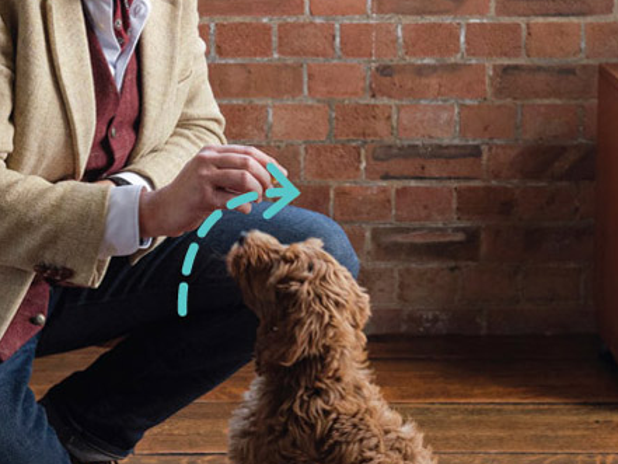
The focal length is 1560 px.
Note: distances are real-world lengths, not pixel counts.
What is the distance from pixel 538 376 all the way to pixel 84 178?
4.27 ft

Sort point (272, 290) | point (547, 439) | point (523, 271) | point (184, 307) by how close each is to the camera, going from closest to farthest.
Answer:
point (272, 290) < point (184, 307) < point (547, 439) < point (523, 271)

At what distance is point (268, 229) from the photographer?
230 centimetres

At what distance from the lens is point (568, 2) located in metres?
3.27

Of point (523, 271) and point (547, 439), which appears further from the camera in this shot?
point (523, 271)

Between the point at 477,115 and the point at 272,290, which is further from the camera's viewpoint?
the point at 477,115

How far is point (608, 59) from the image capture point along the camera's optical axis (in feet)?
10.9

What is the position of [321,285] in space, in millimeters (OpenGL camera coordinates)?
(15, -64, -1880)

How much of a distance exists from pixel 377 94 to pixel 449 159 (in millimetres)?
208

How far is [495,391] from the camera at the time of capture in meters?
3.07

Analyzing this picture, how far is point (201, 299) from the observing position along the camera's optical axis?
2.30 meters

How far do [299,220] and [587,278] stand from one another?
1258 millimetres

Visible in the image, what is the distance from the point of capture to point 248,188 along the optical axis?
1.84 m

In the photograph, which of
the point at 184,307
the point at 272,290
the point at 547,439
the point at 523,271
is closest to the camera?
the point at 272,290

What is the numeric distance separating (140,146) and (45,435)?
0.44 meters

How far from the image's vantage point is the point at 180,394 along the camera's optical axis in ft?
7.77

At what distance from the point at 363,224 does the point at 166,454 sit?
0.84m

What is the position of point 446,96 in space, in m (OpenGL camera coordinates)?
(0.29, 0.29, -3.30)

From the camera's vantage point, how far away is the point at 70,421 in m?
2.37

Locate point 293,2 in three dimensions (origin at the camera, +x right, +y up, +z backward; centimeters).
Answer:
(-3, 48, -323)

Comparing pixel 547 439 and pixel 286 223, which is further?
pixel 547 439

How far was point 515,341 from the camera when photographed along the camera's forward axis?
11.1ft

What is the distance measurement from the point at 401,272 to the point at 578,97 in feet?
1.72
